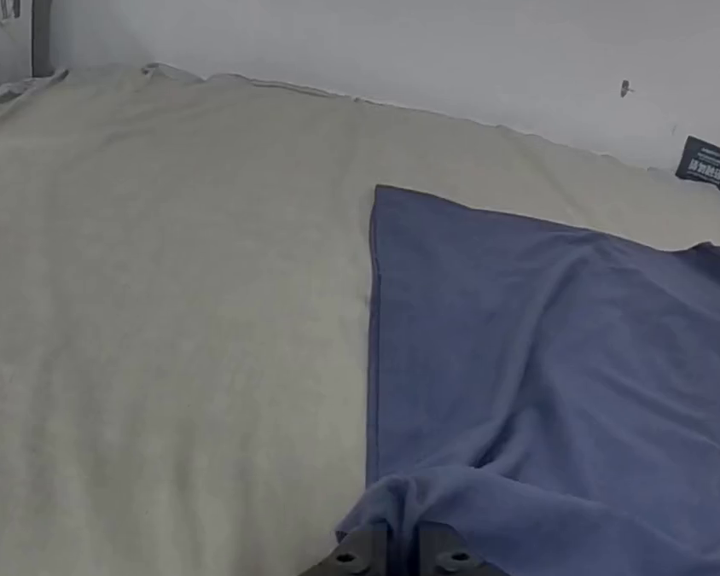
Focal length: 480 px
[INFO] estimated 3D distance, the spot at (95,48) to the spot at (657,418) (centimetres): 155
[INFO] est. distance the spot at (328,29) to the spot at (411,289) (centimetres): 100
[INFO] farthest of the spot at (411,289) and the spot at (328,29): spot at (328,29)
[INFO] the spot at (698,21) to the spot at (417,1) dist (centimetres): 73
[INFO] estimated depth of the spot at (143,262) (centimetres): 34
